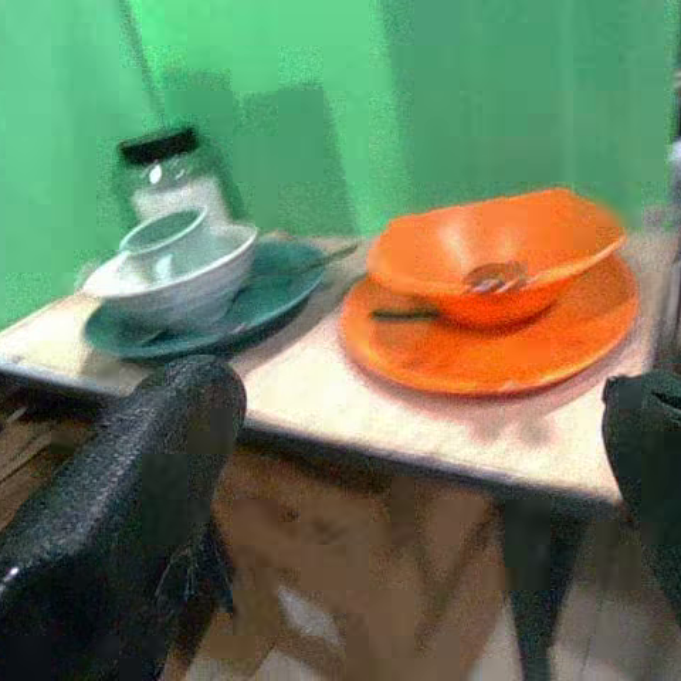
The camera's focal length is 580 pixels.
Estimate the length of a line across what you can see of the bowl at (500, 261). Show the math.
True span ≈ 15.9 cm
Endpoints: (380, 283), (623, 239)
Apparent span = √((623 − 380)² + (283 − 239)²) = 247 px
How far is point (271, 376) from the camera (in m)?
0.419
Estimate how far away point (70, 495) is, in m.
0.061
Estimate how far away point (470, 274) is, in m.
0.466
